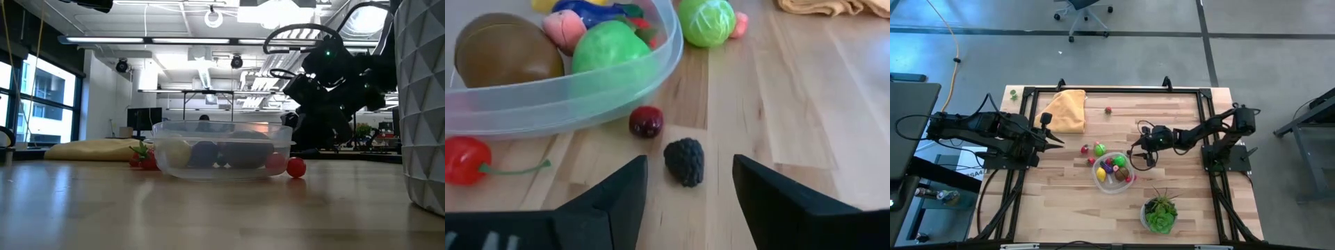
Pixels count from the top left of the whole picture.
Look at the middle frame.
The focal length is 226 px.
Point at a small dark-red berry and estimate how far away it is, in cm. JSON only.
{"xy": [647, 121], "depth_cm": 13.9}
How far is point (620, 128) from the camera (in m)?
0.15
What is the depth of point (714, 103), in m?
0.17
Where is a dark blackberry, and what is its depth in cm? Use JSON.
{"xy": [684, 161], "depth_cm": 12.4}
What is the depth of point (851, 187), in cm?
14.0
